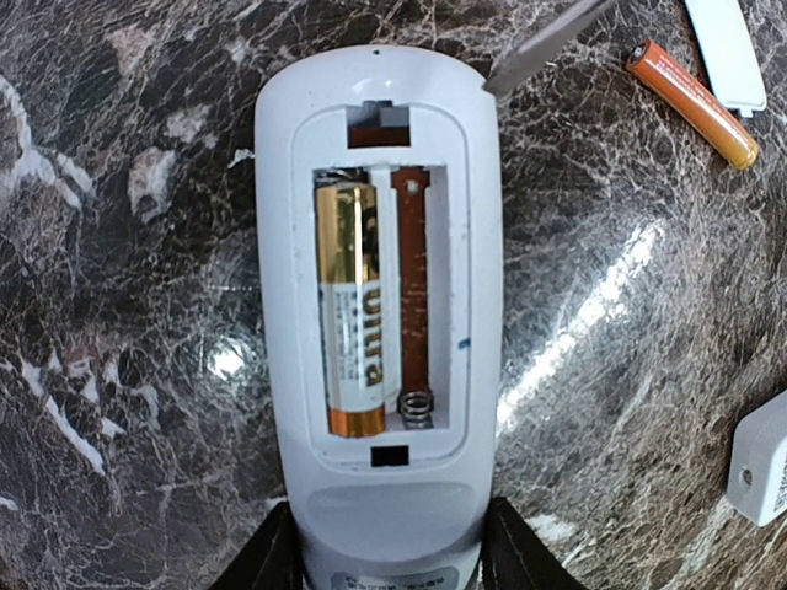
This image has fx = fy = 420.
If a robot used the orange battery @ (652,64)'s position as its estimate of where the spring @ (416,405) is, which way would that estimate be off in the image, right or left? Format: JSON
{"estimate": "right"}

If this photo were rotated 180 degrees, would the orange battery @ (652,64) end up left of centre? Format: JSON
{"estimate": "yes"}

